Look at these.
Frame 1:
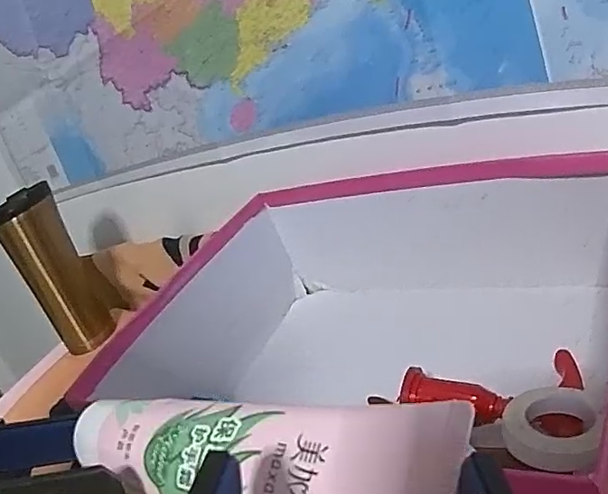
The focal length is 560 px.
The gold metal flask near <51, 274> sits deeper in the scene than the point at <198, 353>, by 17.4 centimetres.
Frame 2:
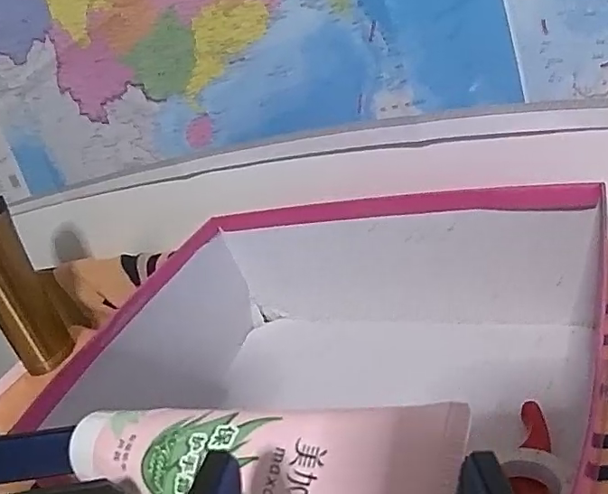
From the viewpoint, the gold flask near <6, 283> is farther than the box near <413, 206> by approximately 18.8 centimetres.
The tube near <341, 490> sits 11.4 centimetres from the camera.
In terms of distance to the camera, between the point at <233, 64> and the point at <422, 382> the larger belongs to the point at <233, 64>.
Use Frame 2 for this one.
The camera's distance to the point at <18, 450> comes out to 18.3 centimetres.
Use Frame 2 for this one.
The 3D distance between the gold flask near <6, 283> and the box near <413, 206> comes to 43.0 centimetres.
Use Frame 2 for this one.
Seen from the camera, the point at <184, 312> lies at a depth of 40.3 centimetres.
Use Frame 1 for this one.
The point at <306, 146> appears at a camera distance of 48.6 centimetres.
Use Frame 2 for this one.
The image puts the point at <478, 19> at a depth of 31.0 centimetres.
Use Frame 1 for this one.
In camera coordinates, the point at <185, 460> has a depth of 14.5 centimetres.
